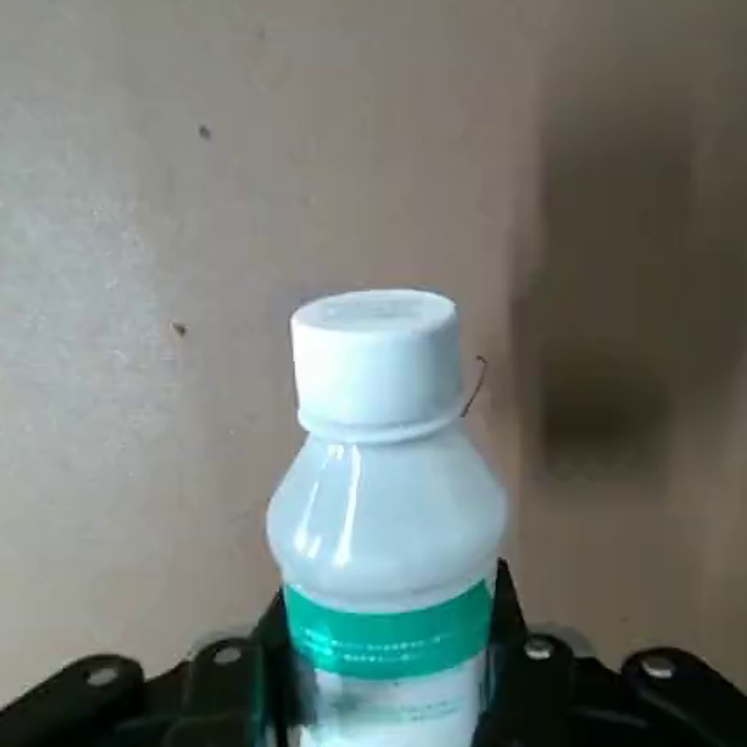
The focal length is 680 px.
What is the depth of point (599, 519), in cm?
20.4
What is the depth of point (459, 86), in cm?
15.7
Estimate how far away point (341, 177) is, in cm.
16.8
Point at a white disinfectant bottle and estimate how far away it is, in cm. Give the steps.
Position in the image: (388, 508)
Endpoints: (267, 527), (505, 527)
Size in the image = 505 − 267 = 238 px
Physical size ≈ 4.1 cm
Depth = focal length × physical size / size in the image = 680 × 4.1 / 238 = 11.7 cm
